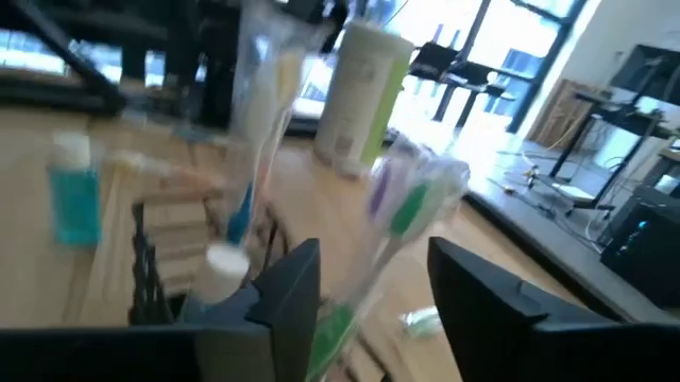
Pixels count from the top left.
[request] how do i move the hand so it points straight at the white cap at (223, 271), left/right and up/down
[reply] Left by 71 millimeters, then down by 40 millimeters
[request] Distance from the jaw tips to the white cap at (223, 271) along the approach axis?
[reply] Approx. 46 millimeters
